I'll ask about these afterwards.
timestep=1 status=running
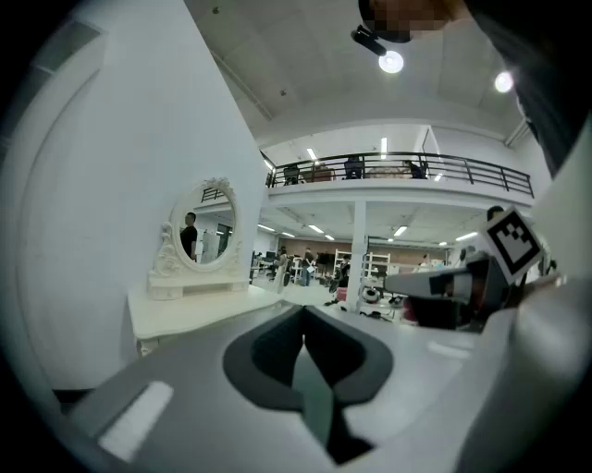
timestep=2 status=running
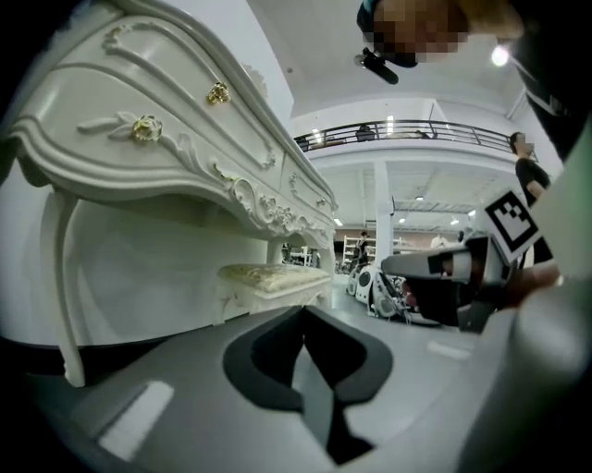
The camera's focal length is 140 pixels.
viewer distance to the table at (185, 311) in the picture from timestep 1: 1.7 feet
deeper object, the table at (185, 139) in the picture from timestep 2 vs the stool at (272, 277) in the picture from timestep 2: the stool
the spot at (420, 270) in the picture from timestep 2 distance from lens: 0.4 feet
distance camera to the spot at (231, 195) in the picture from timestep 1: 3.4 feet
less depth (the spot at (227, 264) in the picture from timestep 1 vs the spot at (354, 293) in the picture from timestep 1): the spot at (227, 264) in the picture from timestep 1
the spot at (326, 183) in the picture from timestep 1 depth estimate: 9.8 feet
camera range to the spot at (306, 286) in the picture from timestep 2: 1.3 feet
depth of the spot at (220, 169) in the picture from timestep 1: 3.0 feet
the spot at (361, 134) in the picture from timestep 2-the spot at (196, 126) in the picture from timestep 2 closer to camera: the spot at (196, 126) in the picture from timestep 2
